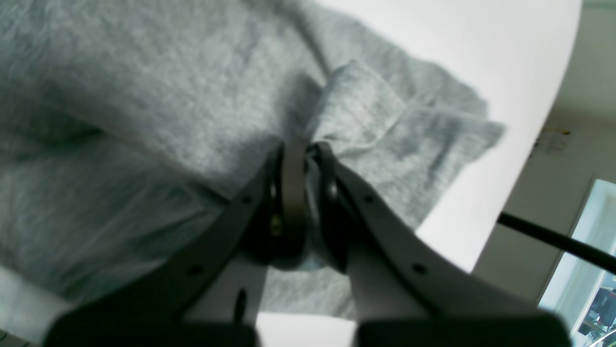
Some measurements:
Question: Estimate depth: the spot at [512, 174].
Answer: 261 mm.

Question: Checking: how far is the spot at [23, 306] from my camera right now?
Answer: 124 mm.

Question: Could you work out the distance between the spot at [518, 195] and the spot at [512, 174]?
Answer: 1240 mm.

Question: So how far away from us is the spot at [429, 71] in this picture?
Answer: 189 mm.

